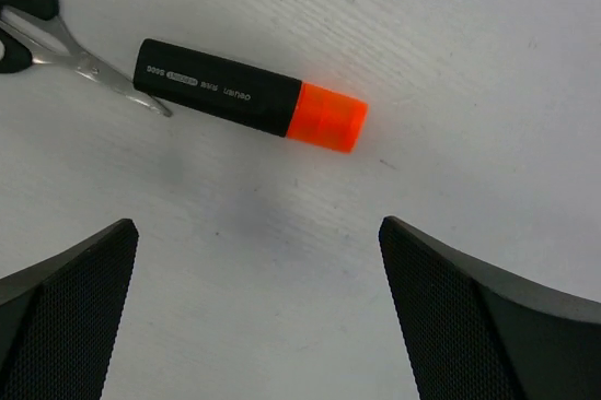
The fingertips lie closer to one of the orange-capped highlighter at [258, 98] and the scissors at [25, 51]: the orange-capped highlighter.
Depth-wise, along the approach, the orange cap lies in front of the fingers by 0.057 metres.
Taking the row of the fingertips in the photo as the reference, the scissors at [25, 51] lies above it.
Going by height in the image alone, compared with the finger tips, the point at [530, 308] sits lower.
